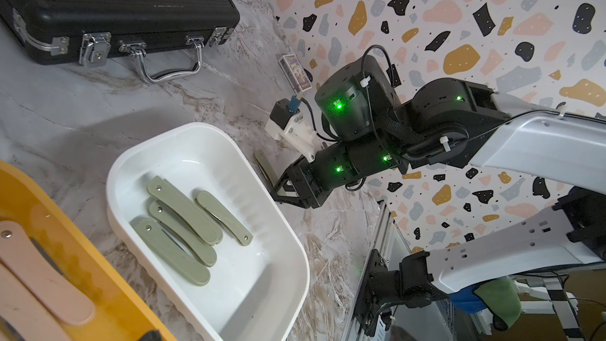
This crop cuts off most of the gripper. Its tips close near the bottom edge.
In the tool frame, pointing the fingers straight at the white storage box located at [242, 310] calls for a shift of 4.3 cm to the left and 17.0 cm down.
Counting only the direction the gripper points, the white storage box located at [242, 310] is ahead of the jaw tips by 15.9 cm.
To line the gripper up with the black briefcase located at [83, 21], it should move 17.8 cm to the left and 12.8 cm up.
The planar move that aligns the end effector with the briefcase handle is 16.6 cm to the left and 11.2 cm up.
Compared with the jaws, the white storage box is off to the left.
